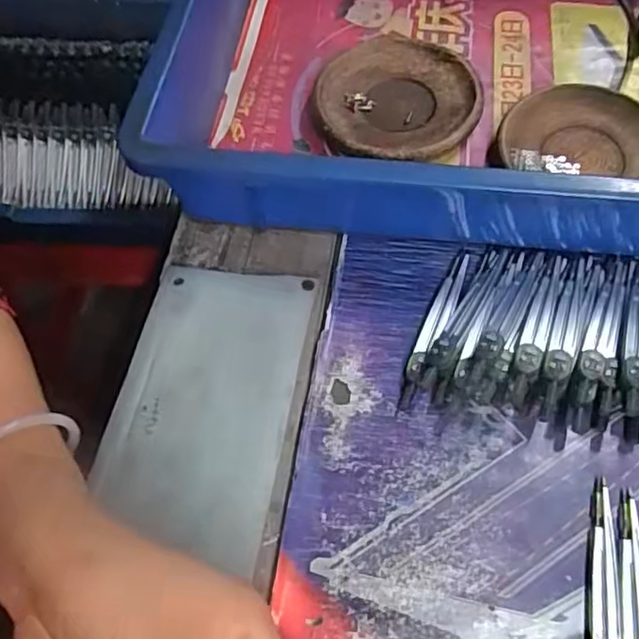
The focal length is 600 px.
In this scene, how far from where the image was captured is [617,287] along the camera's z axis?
343mm

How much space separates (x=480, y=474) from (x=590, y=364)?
3.29 inches

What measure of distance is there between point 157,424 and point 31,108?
0.394 m

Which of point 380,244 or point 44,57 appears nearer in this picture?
point 380,244

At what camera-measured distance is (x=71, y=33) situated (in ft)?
2.282

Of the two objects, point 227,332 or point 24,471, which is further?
point 227,332

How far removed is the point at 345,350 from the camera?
13.93 inches

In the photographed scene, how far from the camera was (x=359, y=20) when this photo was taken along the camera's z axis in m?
0.473

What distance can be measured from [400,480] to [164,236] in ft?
1.108

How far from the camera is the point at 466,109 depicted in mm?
405

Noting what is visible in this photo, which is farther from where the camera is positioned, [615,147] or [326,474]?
[615,147]

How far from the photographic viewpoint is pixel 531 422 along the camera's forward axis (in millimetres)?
325

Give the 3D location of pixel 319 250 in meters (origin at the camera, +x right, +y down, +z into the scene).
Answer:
(0.002, -0.044, 0.387)

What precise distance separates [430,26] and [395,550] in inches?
15.21

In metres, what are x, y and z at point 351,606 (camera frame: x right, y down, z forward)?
(0.017, 0.140, 0.293)

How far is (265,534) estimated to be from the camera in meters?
0.314

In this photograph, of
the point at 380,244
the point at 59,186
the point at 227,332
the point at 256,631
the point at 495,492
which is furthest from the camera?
the point at 59,186

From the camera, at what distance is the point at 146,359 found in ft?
1.160

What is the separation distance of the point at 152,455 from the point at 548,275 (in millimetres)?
247

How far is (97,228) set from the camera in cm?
54.8

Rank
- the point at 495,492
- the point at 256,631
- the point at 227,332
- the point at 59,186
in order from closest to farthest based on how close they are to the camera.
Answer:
the point at 256,631
the point at 495,492
the point at 227,332
the point at 59,186

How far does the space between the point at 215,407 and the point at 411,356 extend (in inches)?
4.43

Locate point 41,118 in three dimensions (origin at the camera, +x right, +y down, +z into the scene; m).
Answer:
(-0.247, -0.183, 0.582)
